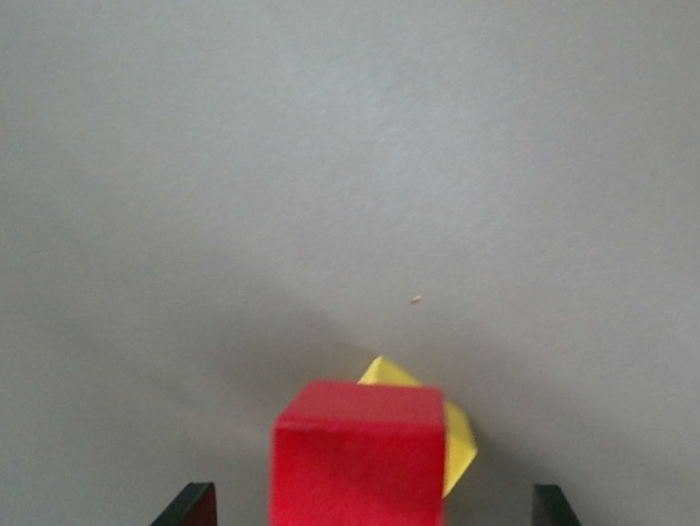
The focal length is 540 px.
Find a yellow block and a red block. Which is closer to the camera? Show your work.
Yellow block: pixel (382, 371), depth ≈ 23.1 cm
Red block: pixel (357, 471), depth ≈ 14.5 cm
Compare the depths: 14.5 < 23.1
Closer: red block
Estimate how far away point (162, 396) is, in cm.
24.7
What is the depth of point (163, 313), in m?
0.24
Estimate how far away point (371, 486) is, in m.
0.14
